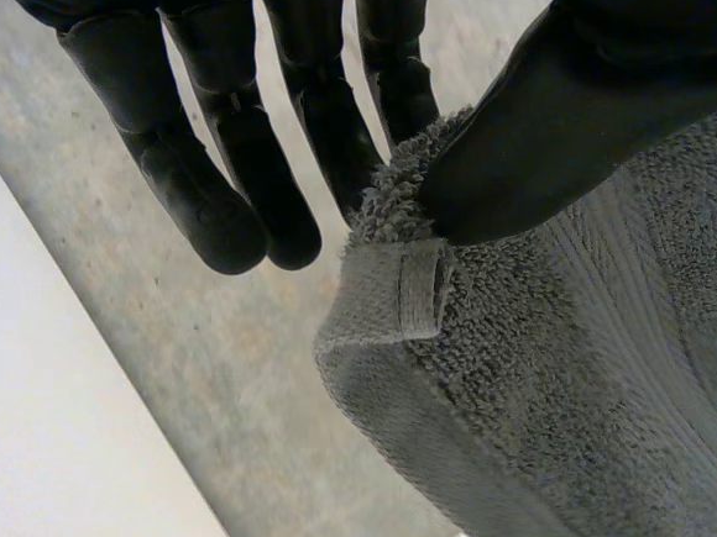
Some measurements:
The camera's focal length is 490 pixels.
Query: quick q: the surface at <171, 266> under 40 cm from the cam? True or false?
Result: False.
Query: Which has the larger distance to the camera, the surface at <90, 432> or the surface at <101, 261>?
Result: The surface at <101, 261> is the more distant one.
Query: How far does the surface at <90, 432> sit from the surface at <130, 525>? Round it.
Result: approx 12 cm
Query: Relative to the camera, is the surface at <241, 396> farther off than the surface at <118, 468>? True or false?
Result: True.
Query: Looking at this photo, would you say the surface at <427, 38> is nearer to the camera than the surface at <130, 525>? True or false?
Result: False.
